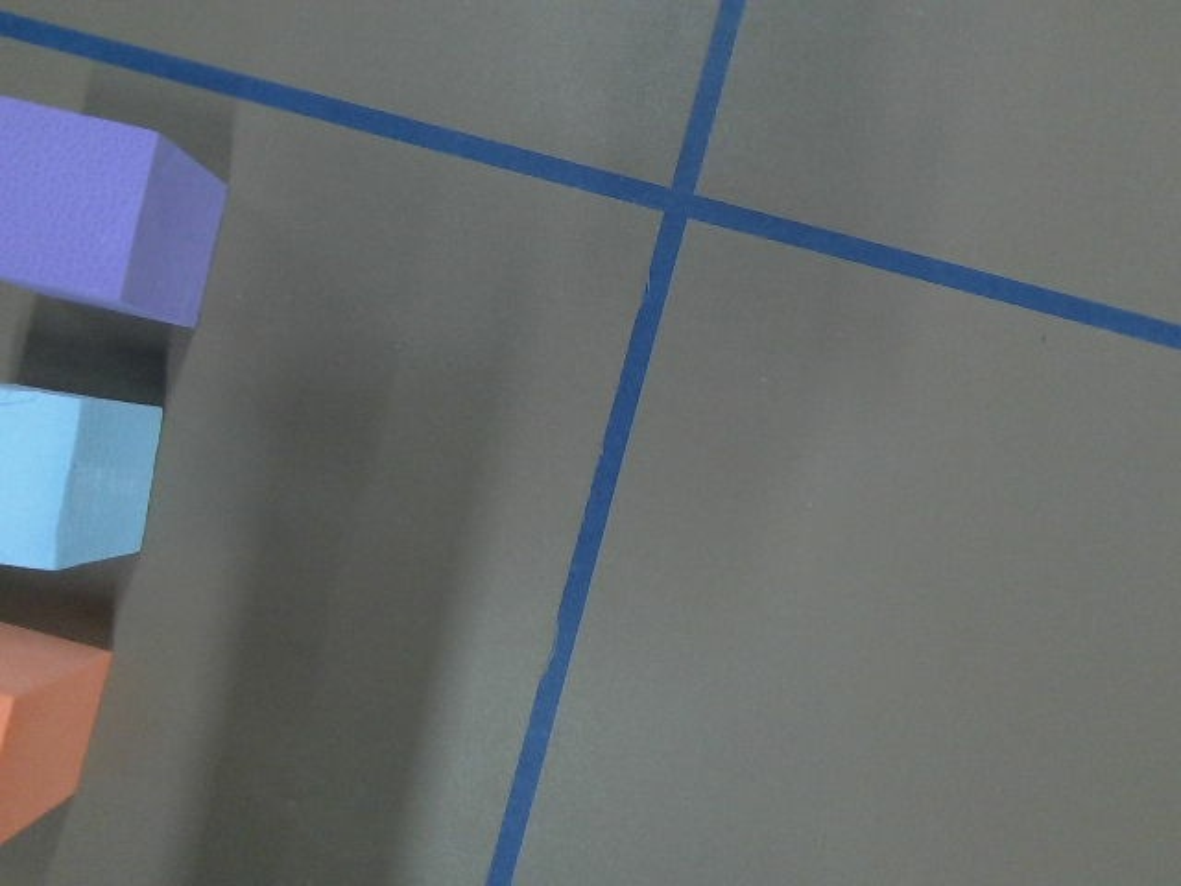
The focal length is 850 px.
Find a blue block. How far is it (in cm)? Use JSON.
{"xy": [74, 478], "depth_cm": 28.8}
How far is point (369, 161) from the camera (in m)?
0.35
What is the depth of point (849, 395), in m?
0.36
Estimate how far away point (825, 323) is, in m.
0.36
